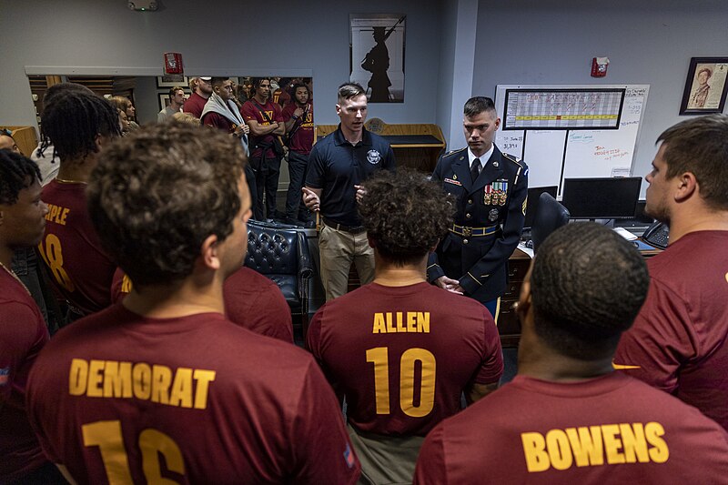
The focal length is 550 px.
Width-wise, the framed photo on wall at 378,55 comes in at 0.41m.
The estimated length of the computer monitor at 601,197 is 0.48m.
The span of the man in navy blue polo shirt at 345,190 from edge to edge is 0.48m.
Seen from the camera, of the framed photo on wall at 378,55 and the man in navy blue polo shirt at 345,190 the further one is the framed photo on wall.
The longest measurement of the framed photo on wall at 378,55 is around 0.65m.
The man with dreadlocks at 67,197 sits 1.84m from the camera.
